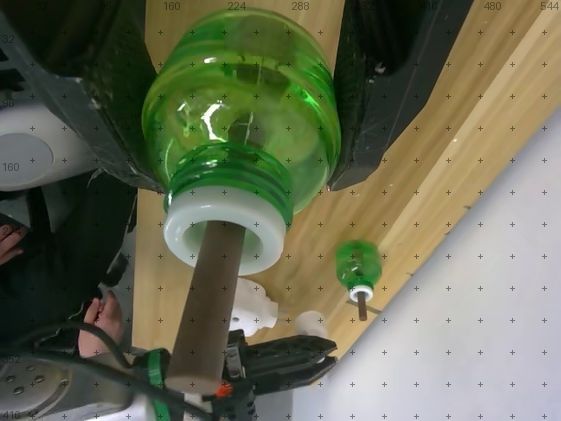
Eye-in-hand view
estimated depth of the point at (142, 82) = 7.4 cm
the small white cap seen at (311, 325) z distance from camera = 29.8 cm
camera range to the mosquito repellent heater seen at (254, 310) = 37.7 cm
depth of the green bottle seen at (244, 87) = 6.5 cm
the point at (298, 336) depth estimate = 28.2 cm
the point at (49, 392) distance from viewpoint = 21.9 cm
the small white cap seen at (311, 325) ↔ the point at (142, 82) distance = 26.3 cm
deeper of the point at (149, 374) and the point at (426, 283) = The point at (426, 283)
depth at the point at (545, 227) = 23.4 cm
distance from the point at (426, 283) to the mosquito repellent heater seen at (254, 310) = 18.1 cm
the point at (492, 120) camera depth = 25.6 cm
